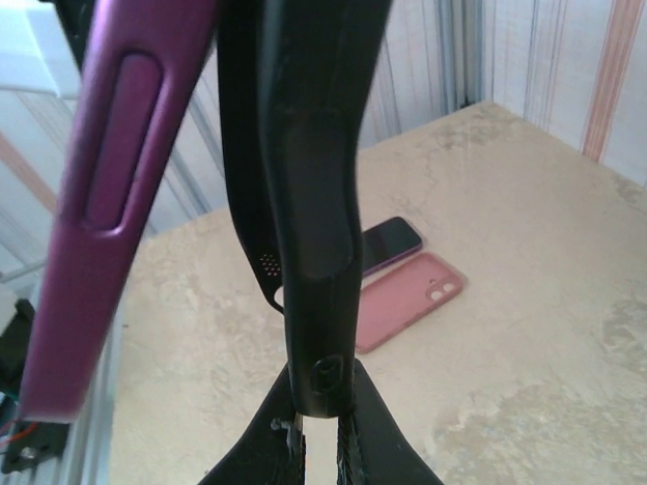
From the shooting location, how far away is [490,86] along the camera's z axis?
0.73m

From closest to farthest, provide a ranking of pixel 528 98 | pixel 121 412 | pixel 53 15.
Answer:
pixel 53 15
pixel 121 412
pixel 528 98

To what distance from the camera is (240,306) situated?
1.786 feet

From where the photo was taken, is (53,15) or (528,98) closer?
(53,15)

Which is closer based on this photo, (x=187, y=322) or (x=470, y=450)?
(x=470, y=450)

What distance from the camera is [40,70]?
0.22m

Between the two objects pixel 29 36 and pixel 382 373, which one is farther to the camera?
pixel 382 373

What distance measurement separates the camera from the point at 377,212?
0.61 m

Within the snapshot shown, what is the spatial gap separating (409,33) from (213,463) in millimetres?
699

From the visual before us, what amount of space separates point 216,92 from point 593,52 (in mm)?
535

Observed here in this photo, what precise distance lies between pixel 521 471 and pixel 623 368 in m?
0.14

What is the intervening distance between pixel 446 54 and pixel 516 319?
52.1cm

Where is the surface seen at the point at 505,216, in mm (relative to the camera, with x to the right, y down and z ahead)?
(239, -35, 536)

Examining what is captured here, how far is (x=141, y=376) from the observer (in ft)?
1.65

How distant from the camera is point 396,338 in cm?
45.0

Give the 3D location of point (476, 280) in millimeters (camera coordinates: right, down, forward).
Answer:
(178, 44, 477)

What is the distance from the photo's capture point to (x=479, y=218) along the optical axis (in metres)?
0.55

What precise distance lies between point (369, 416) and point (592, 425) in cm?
36.9

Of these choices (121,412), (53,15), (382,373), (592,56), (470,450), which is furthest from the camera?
(592,56)

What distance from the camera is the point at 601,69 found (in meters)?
0.50

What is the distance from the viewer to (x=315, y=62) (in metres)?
0.05

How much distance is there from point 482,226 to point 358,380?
19.53 inches

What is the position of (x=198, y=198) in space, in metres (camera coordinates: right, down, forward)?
(-0.238, -0.084, 0.775)
